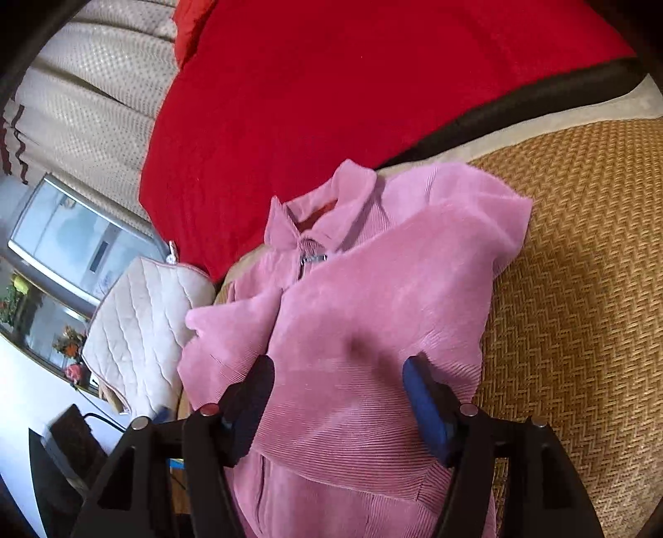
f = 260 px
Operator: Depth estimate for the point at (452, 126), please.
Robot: 8.2 in.
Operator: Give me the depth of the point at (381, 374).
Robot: 5.2 in.
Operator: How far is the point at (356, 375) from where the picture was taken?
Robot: 5.5 in.
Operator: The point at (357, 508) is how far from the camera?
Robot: 4.4 in.
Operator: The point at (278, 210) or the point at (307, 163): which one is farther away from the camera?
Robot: The point at (307, 163).
